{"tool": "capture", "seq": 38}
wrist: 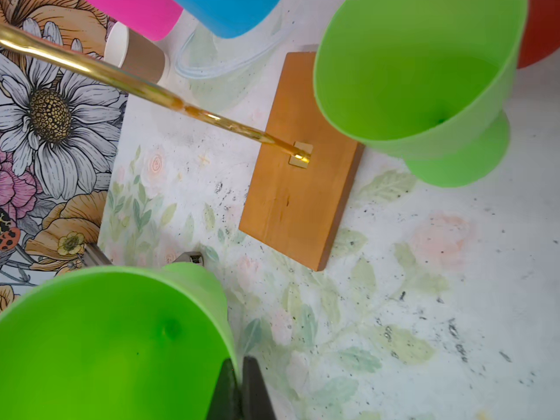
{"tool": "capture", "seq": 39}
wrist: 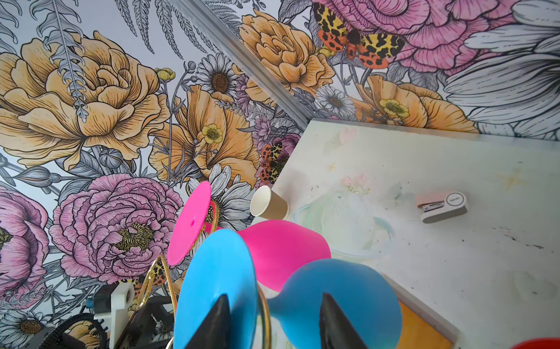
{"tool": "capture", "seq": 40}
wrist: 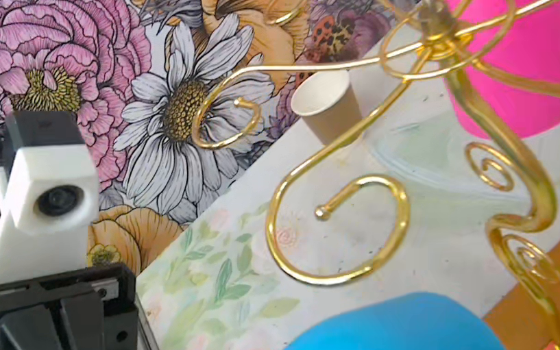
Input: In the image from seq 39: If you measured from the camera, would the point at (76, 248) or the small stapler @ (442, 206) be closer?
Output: The small stapler @ (442, 206).
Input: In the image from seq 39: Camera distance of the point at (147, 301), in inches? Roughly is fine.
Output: 15 inches.
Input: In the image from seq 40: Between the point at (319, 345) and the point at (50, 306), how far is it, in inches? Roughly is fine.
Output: 5 inches.
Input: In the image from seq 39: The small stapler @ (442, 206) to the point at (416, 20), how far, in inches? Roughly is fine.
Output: 10 inches.
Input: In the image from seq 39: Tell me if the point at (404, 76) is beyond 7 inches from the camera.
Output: Yes.
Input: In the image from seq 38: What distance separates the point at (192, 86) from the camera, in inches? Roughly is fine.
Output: 19 inches.
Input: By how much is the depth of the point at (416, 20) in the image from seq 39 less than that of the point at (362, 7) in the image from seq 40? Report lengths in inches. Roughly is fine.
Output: 24 inches.
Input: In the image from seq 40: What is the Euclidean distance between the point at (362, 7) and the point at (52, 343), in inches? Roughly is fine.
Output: 32 inches.
